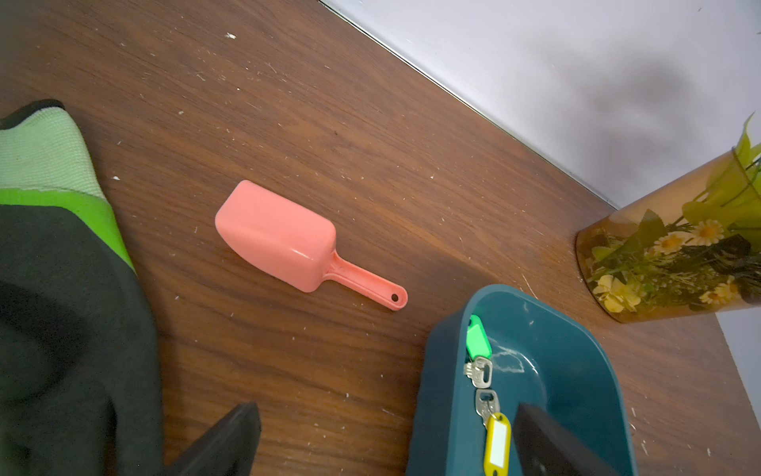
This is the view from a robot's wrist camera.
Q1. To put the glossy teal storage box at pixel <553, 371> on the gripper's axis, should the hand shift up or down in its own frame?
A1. Down

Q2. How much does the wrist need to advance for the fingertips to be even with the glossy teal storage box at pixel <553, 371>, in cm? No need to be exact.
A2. 12 cm

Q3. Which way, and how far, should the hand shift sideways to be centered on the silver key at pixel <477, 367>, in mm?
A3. Right: 85 mm

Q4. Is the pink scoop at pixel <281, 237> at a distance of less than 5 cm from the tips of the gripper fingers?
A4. No

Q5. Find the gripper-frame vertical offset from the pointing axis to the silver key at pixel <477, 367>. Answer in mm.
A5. Down: 101 mm

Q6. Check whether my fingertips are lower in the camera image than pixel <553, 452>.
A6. No

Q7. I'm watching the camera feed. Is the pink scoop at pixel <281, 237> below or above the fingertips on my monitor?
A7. Above

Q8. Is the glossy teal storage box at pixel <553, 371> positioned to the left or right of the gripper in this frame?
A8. Right

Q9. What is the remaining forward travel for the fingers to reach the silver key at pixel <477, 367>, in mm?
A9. 108 mm

